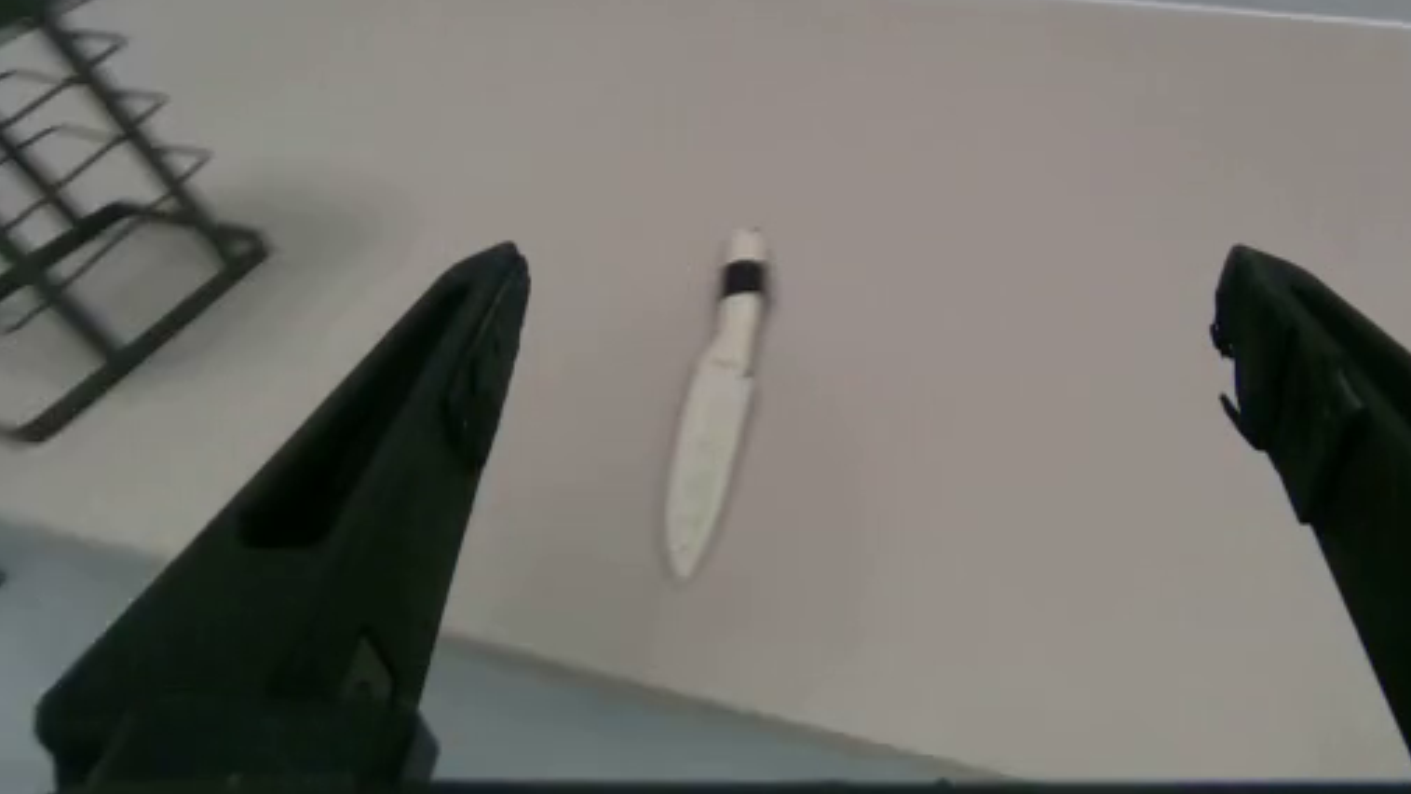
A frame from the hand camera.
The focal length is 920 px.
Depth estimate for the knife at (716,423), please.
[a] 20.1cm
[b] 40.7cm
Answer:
b
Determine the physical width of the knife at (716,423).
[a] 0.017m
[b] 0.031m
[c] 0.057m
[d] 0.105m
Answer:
b
